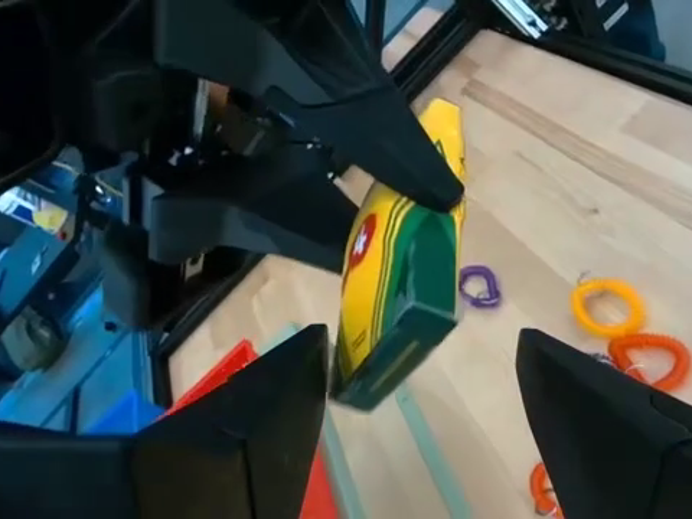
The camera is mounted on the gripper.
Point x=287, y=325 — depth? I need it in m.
0.663 metres
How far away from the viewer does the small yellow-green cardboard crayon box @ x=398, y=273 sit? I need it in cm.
10.7 centimetres
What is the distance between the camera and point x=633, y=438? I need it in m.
0.062 metres
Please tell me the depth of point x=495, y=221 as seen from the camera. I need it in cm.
51.2 centimetres
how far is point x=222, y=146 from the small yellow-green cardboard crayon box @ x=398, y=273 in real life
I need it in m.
0.088 metres
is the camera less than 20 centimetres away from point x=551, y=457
yes
